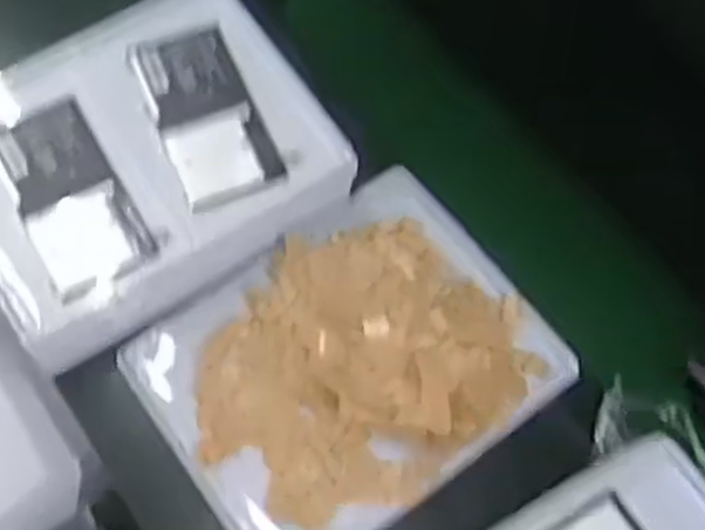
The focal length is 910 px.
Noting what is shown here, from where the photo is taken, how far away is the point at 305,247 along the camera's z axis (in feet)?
2.747

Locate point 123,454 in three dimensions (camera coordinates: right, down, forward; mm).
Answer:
(-196, 161, 761)

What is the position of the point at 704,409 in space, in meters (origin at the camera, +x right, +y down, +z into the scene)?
(0.297, 0.123, 0.859)

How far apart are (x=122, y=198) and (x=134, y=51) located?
5.93 inches

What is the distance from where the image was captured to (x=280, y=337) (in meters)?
0.812

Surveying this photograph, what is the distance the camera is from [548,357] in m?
0.852

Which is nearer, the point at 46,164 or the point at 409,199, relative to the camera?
the point at 46,164

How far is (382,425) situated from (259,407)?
0.342 feet

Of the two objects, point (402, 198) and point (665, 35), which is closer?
point (402, 198)

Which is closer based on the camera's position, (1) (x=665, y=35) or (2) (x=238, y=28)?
(2) (x=238, y=28)

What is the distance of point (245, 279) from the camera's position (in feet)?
2.699

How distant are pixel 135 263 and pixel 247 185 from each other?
118 mm

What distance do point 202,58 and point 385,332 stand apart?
0.992ft

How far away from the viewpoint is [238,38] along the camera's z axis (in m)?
0.832

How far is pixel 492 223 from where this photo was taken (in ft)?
3.417

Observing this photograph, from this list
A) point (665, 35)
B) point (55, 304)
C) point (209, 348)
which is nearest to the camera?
point (55, 304)

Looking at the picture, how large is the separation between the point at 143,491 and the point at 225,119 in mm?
335

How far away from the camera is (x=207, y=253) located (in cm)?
79.1

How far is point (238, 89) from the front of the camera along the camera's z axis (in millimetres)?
825

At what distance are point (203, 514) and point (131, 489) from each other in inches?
2.68

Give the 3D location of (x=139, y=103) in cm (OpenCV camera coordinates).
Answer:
(-19.5, -14.8, 80.6)

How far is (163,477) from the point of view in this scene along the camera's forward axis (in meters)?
0.749

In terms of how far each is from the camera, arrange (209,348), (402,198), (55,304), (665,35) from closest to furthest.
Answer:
1. (55,304)
2. (209,348)
3. (402,198)
4. (665,35)
